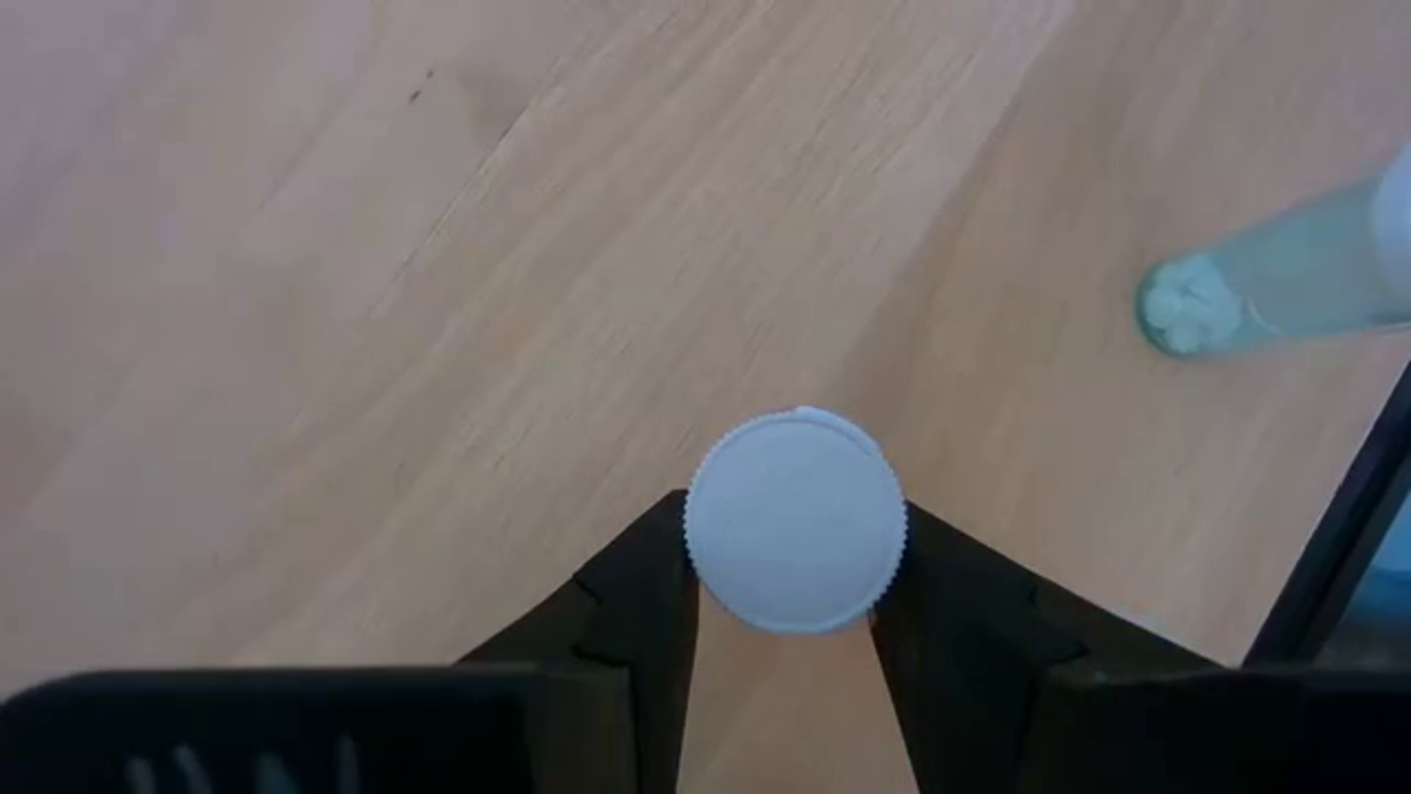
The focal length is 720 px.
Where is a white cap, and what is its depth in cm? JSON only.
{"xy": [796, 503], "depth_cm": 8.8}
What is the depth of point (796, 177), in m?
0.157
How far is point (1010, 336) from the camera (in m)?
0.159
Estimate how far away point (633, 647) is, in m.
0.062
